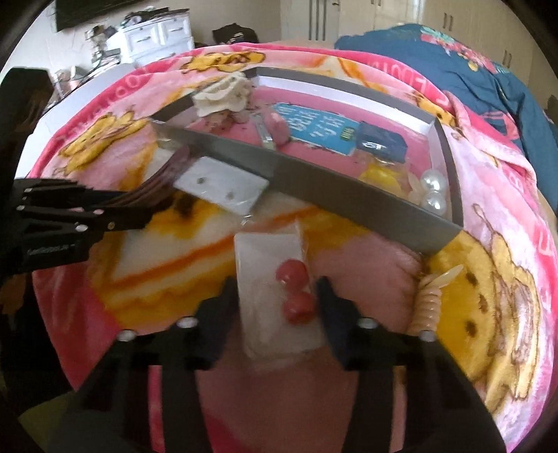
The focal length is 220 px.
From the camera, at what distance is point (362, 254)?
0.437ft

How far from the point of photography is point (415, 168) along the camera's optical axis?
7.37 inches

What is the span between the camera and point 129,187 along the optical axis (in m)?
0.170

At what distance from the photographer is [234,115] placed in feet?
0.697

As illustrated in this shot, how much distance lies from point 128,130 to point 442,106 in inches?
23.08

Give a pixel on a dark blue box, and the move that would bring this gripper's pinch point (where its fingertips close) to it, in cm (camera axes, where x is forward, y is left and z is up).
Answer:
[382, 143], offset (1.3, -8.0, 10.3)

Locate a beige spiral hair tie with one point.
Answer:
(429, 303)

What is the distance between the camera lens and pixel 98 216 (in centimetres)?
9.9

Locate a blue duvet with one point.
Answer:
[471,66]

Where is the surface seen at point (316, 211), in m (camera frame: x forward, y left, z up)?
(0.154, -0.029, 0.013)

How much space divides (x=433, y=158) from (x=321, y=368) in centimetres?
24.8

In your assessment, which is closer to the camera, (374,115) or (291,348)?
(291,348)

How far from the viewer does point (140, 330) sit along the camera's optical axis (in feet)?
0.329

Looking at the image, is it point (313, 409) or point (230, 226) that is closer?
point (313, 409)

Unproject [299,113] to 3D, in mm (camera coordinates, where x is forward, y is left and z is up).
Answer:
(240, -28, 146)

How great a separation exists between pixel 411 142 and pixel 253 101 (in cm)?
20.4

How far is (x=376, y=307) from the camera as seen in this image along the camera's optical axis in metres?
0.111

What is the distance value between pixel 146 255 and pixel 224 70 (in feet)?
1.545

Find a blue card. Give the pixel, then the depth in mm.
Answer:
(317, 127), 218 mm

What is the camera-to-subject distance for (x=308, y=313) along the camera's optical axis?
0.316ft
